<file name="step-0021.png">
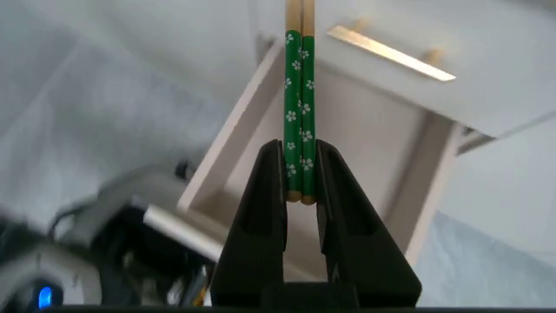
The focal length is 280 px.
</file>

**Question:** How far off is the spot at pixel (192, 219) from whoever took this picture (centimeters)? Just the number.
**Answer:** 40.7

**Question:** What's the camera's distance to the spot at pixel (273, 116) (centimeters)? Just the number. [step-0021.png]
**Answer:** 55.3

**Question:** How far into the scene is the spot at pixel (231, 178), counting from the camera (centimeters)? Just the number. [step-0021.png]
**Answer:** 54.2

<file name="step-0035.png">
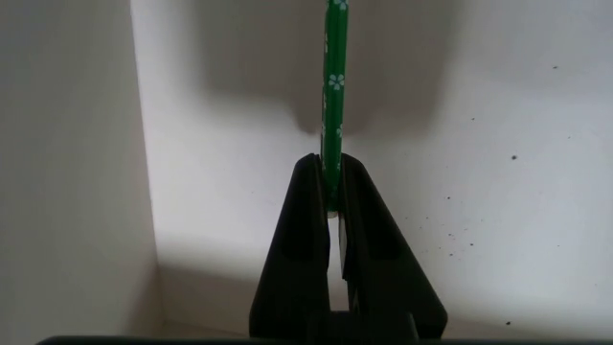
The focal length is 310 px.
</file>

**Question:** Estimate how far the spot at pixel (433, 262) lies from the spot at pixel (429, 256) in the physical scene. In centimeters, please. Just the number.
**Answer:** 0.5

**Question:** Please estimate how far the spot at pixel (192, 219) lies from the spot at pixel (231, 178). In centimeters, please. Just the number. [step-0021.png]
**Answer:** 14.8

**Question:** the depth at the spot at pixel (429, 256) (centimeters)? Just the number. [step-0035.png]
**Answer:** 16.1

